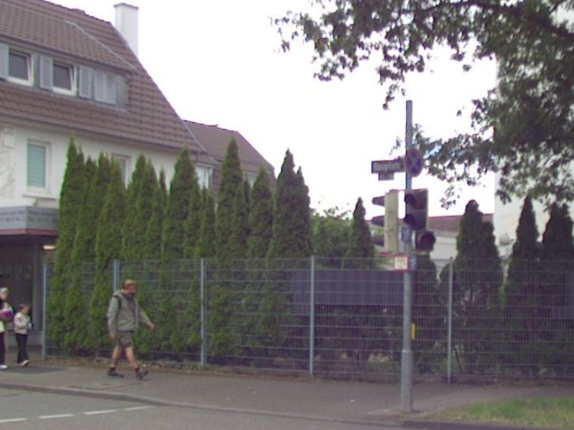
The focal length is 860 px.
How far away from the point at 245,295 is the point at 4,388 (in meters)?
4.58

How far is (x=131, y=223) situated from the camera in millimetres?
18295

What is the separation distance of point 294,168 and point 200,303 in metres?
3.16

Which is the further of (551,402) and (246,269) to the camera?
(246,269)

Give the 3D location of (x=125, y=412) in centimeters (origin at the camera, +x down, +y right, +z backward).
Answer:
(277, -231, -1245)

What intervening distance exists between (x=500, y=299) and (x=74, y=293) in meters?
9.32

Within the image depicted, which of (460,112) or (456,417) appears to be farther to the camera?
(460,112)

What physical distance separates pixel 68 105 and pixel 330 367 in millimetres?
14639

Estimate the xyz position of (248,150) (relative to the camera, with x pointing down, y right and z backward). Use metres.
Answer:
(-3.90, -2.34, -55.39)

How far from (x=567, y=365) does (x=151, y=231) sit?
863 centimetres

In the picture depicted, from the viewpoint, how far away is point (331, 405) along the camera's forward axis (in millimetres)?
12597

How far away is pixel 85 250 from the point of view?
62.8 ft

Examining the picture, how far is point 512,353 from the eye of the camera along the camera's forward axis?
14.9m

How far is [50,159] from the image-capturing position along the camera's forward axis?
1015 inches

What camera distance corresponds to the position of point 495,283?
49.8 feet

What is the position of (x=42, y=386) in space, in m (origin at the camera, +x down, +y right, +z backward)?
(2.95, -4.27, -15.36)

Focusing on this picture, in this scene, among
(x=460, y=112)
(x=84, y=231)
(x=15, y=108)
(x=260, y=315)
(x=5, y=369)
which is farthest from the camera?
(x=15, y=108)

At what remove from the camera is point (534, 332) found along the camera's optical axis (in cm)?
1513

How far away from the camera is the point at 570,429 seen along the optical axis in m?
9.86

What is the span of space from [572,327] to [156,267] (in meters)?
8.29

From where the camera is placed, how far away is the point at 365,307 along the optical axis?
15674 millimetres

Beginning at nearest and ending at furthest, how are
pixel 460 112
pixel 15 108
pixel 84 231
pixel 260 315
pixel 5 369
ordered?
pixel 460 112 < pixel 260 315 < pixel 5 369 < pixel 84 231 < pixel 15 108
